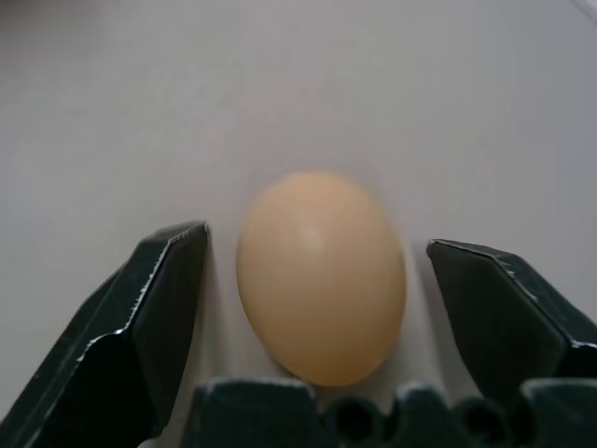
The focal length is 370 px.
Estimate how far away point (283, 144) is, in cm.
11.8
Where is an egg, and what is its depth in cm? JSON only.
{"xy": [322, 284], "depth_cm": 7.5}
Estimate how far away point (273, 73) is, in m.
0.13
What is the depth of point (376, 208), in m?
0.09
